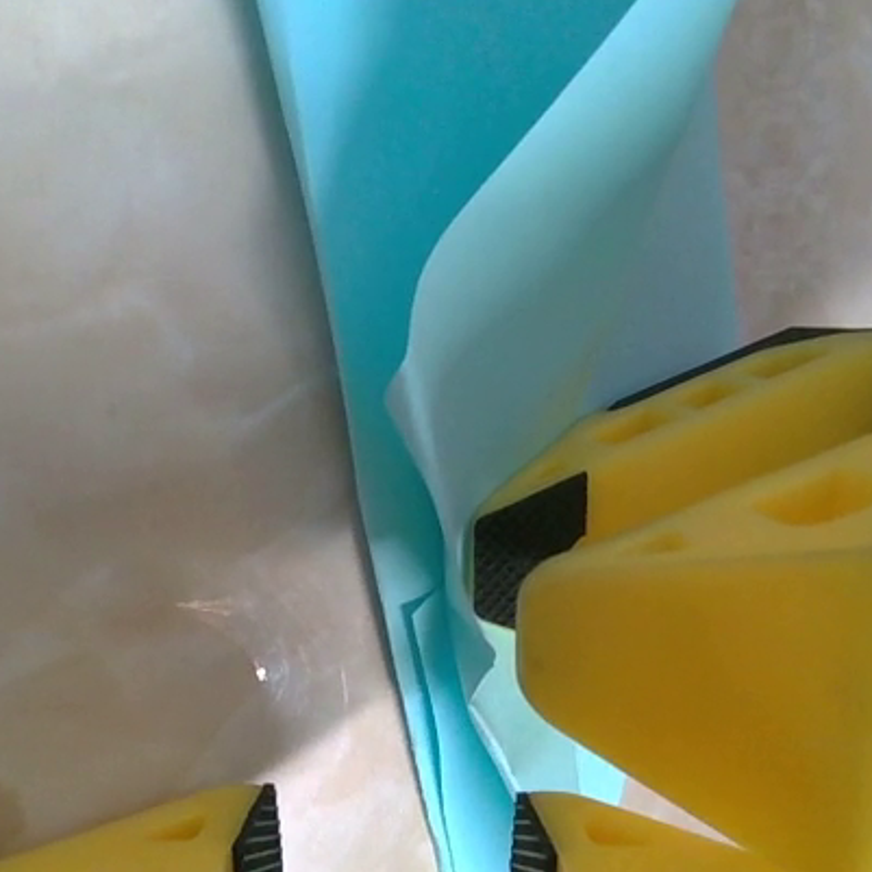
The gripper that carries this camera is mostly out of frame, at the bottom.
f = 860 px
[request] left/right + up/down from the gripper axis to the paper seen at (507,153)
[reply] right by 14 mm, up by 66 mm
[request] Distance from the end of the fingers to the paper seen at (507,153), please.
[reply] 84 mm
